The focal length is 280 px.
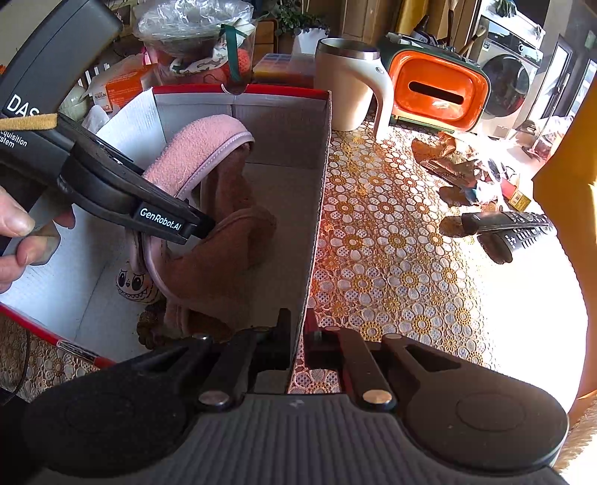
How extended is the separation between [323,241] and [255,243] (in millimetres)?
74

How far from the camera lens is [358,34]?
122.7 cm

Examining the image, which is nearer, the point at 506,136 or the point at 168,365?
the point at 168,365

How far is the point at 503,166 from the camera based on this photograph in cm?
34.0

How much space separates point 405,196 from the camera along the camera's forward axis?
1.055 feet

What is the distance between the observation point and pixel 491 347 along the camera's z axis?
0.21 m

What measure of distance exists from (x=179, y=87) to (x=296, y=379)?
0.31 metres

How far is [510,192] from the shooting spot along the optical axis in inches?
12.94

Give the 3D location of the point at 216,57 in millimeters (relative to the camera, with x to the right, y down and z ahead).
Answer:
(-133, -320, 371)

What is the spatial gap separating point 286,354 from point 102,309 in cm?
21.9

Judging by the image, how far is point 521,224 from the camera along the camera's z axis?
0.909 feet

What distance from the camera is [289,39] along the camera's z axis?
4.179 feet

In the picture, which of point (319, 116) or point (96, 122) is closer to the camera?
point (319, 116)

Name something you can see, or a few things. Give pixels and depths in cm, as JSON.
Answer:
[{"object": "cream mug", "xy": [346, 85], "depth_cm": 32.7}, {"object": "pink fleece cloth", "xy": [202, 145], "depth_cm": 19.8}, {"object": "orange container", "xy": [437, 89], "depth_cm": 35.5}]

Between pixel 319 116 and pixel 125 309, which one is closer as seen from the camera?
pixel 125 309

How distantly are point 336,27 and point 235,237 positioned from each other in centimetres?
176.3

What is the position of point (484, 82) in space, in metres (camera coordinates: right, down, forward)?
(0.303, -0.269, 0.314)

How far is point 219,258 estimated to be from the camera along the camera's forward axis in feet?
0.66
